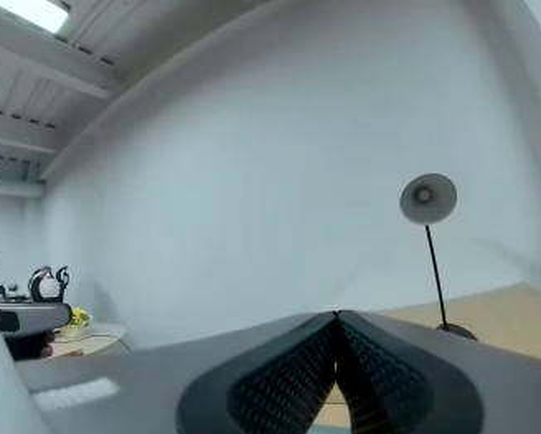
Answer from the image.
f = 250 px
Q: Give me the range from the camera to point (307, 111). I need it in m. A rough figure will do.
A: About 1.22 m from the camera.
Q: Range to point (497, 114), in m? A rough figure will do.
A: Estimated at 0.73 m.
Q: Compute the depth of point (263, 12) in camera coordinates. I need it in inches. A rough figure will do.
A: Its depth is about 53 in.
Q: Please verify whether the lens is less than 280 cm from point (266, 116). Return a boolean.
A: true
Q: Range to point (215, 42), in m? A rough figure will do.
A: Around 1.61 m.
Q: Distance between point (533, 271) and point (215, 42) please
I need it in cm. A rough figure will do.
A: Straight line: 236 cm.
